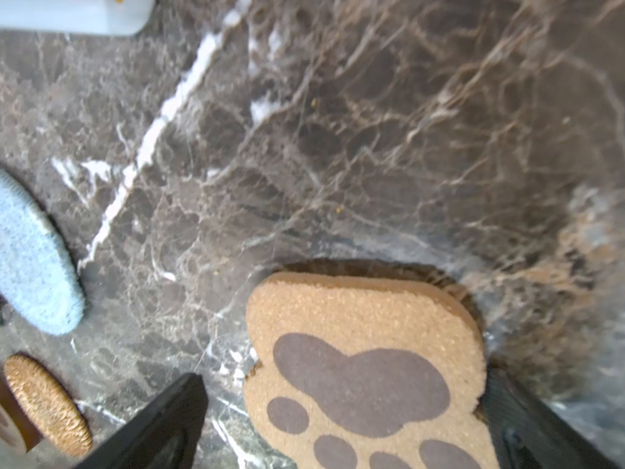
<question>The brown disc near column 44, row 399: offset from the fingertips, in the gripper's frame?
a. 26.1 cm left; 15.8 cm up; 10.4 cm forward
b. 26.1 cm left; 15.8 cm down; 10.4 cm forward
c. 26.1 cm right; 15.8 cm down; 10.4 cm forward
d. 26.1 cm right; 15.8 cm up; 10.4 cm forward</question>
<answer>b. 26.1 cm left; 15.8 cm down; 10.4 cm forward</answer>
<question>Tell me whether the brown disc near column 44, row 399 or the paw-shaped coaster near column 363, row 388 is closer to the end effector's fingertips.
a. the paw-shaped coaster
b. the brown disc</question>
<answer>a. the paw-shaped coaster</answer>
